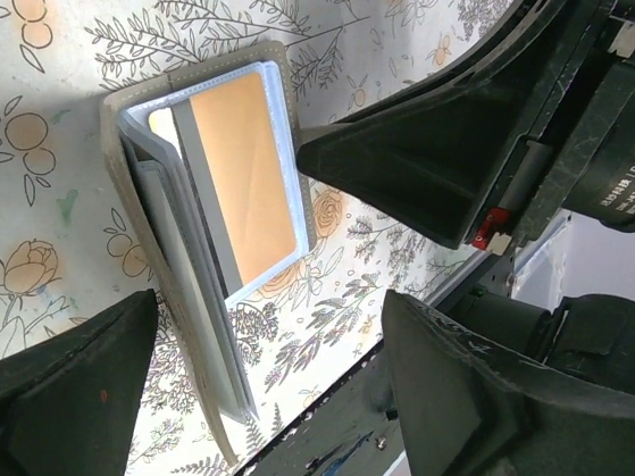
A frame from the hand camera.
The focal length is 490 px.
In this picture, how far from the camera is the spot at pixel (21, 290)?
15.3 centimetres
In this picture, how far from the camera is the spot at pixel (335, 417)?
32.1 centimetres
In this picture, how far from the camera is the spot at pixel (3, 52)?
13.5 centimetres
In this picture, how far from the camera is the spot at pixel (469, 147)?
19.5 centimetres
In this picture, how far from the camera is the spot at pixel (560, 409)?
6.2 centimetres
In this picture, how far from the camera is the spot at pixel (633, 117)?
17.8 centimetres
